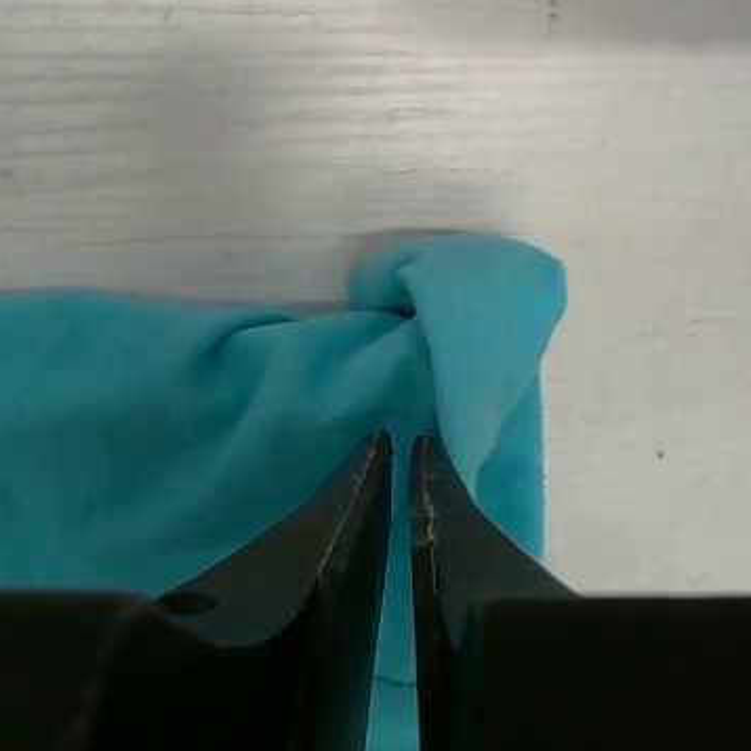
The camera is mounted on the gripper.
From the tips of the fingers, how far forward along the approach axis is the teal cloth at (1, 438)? 0.7 cm
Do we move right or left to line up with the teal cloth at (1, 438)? left
